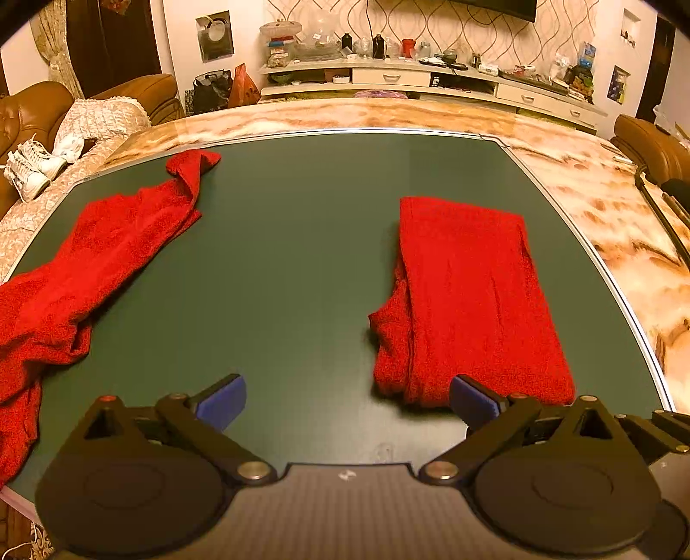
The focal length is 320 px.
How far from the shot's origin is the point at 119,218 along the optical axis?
32.6 centimetres

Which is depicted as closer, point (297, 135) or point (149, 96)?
point (297, 135)

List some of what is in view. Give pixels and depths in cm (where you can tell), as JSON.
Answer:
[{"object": "green tabletop", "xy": [293, 258], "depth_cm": 29.0}, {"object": "brown sofa", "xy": [39, 112]}, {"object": "crumpled red garment", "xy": [86, 267], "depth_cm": 26.4}]

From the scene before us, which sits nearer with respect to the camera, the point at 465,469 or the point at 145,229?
the point at 465,469

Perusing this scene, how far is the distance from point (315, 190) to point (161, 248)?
0.191 m

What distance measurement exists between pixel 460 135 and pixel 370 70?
155.4 centimetres

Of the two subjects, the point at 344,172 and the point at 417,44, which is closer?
the point at 344,172

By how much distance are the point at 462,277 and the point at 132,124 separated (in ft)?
4.540

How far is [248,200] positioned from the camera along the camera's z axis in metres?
0.354

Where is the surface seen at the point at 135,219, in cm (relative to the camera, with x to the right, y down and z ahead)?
(-25.8, -8.9, 31.7)

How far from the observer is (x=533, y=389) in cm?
17.9

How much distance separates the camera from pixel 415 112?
0.590m

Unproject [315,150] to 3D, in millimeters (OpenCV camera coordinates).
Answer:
(-49, -210, 434)

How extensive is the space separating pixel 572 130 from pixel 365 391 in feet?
3.052

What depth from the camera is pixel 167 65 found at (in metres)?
1.646

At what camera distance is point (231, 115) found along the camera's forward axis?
0.621 meters

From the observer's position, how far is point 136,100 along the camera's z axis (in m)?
0.951

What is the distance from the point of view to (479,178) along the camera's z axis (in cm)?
39.3
